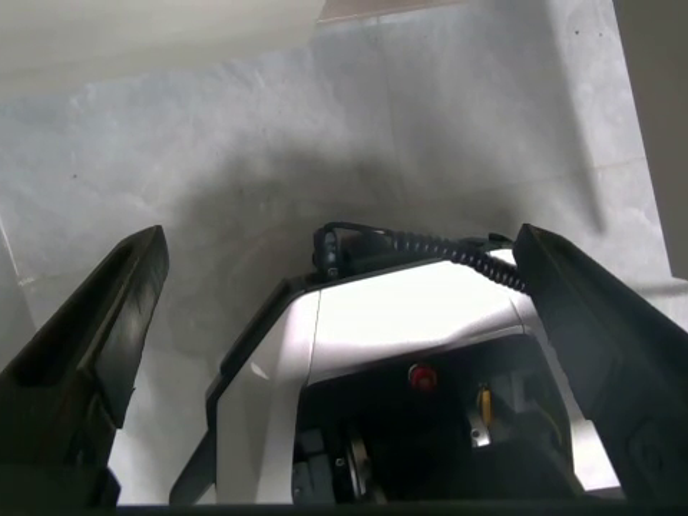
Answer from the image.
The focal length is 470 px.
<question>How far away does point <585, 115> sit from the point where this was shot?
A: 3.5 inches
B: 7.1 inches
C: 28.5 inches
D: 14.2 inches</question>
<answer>C</answer>
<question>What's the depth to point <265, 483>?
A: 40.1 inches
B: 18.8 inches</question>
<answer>B</answer>
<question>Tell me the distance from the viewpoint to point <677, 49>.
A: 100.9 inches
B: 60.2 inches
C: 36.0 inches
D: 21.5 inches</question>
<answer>D</answer>
